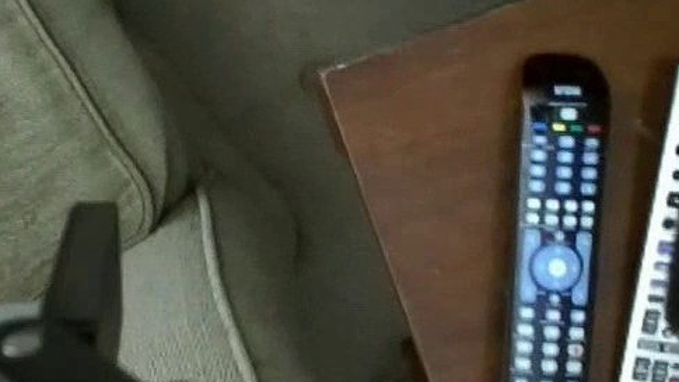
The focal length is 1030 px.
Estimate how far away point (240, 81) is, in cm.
120.2
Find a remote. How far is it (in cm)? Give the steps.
Position in the image: (545, 353)
Edge pixels: (516, 242), (595, 248)
Size in the image = sqrt((595 - 516)**2 + (248 - 242)**2) = 79 px
Actual size ~ 4.3 cm
Depth = focal length * actual size / size in the image = 1030 * 4.3 / 79 = 56.1 cm
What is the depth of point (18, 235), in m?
0.754
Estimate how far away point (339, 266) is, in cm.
121.1
